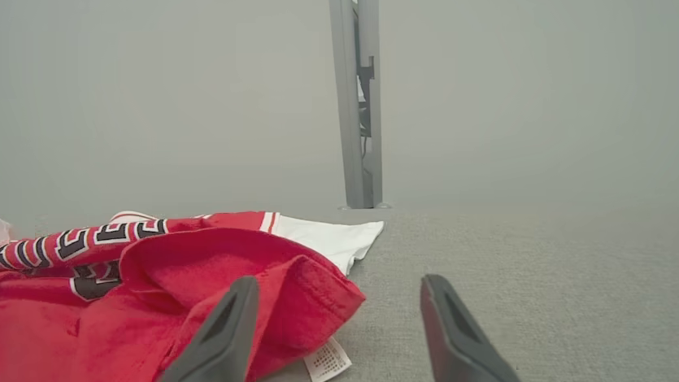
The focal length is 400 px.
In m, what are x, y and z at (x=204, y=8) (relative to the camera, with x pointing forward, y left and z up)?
(0.705, 0.222, 0.296)

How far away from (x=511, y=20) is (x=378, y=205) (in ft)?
1.20

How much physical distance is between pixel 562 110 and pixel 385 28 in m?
0.31

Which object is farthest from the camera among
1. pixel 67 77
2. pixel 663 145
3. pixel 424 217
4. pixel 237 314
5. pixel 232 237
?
pixel 67 77

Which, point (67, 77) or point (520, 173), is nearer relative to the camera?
point (520, 173)

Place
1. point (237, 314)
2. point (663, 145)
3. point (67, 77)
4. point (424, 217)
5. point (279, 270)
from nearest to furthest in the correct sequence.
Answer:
point (237, 314), point (279, 270), point (424, 217), point (663, 145), point (67, 77)

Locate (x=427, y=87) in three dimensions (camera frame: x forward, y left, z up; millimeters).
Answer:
(699, -144, 168)

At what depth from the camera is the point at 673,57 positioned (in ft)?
2.01

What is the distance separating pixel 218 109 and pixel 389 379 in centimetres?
65.6

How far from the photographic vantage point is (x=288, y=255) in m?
0.25

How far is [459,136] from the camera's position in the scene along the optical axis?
718 millimetres

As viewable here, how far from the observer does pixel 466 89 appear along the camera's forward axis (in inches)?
27.09

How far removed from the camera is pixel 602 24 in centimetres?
61.9

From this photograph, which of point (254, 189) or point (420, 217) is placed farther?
point (254, 189)

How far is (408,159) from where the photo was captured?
74.9 centimetres

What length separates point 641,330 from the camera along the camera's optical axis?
23.9 cm

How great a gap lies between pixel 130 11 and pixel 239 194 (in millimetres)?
360

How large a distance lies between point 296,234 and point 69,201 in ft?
2.51

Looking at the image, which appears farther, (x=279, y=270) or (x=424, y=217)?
(x=424, y=217)

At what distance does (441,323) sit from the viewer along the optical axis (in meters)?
0.08

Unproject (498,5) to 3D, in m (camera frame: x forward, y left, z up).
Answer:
(0.637, -0.232, 0.270)

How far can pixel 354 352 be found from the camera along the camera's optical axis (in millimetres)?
238

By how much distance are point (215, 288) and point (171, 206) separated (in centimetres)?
66.4
